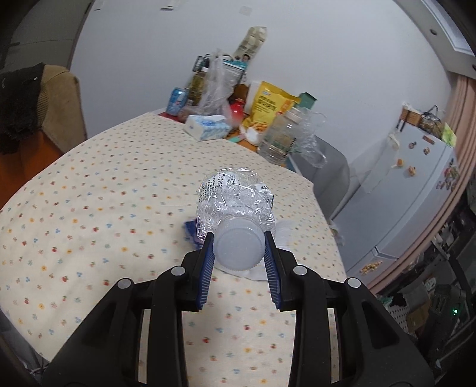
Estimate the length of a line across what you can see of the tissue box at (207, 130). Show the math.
Physical size ≈ 7.7 cm
Endpoints: (207, 116), (207, 140)
Apparent size = 140 - 116 = 24 px
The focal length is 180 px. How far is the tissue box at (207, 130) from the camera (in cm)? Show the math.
Depth = focal length * physical size / apparent size = 180 * 7.7 / 24 = 57.8 cm
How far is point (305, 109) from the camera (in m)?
0.665
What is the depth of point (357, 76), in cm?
81.9
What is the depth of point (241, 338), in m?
0.167
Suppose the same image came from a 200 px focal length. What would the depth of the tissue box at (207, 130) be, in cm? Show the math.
Depth = focal length * physical size / apparent size = 200 * 7.7 / 24 = 64.2 cm
